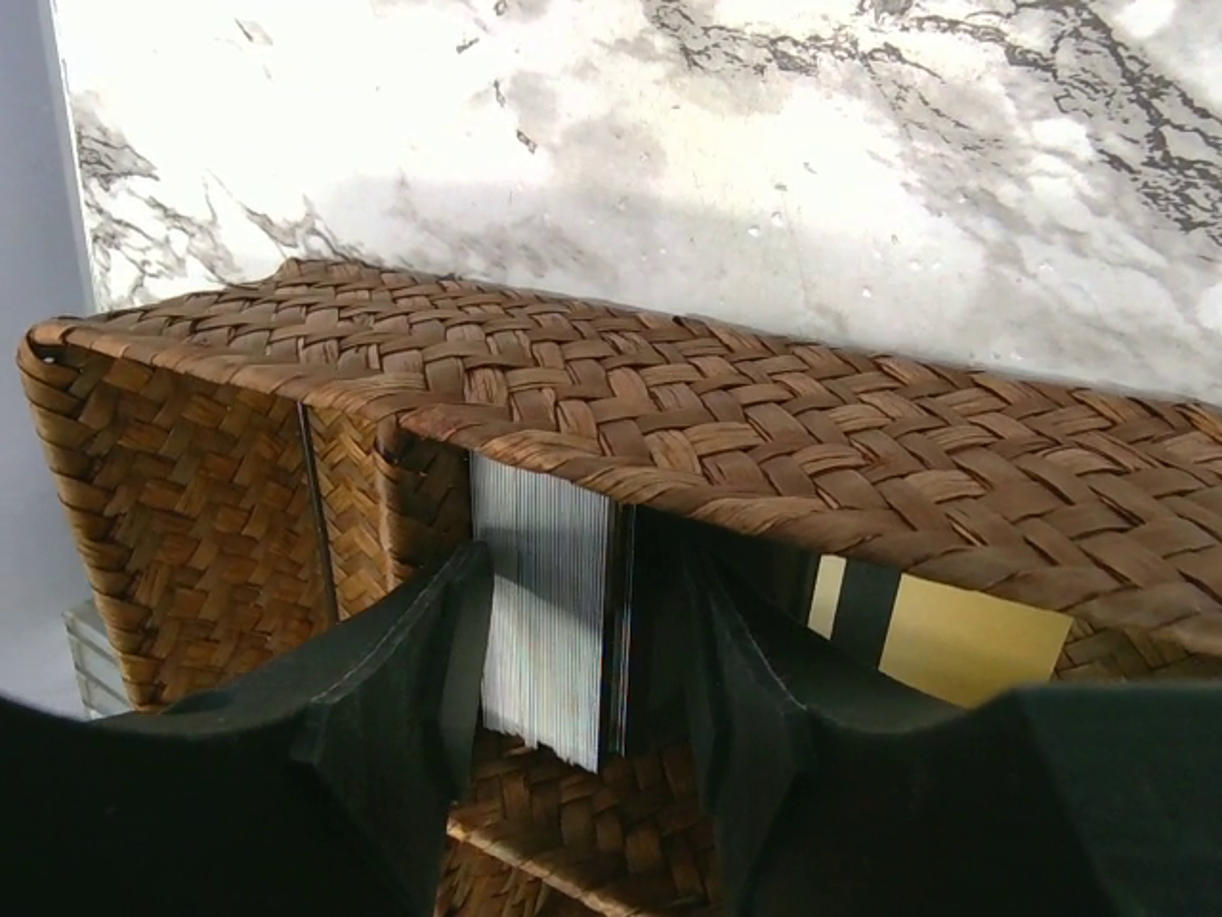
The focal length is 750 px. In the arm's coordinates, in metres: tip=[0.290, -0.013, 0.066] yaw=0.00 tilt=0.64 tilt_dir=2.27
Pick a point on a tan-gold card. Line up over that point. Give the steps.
Tan-gold card: at (955, 644)
Going straight down, the gripper lands at: (583, 562)
Gap right in the image ≈ 0.071 m
Gap up in the image ≈ -0.029 m
Image right, in the arm's axes = (cos(yaw), sin(yaw)) = (cos(0.00), sin(0.00)) = (1.000, 0.000)
Image up, in the arm's axes = (-sin(yaw), cos(yaw)) = (0.000, 1.000)
Move = gap right · image right + gap up · image up = 0.071 · (1.000, 0.000) + (-0.029) · (0.000, 1.000) = (0.071, -0.029) m
Target = tip + move = (0.290, -0.013) + (0.071, -0.029) = (0.361, -0.042) m
Length of the move = √(0.071² + (-0.029)²) = 0.077 m
Lined up before the move (within 0.02 m)? 0.077 ≥ 0.02, so no
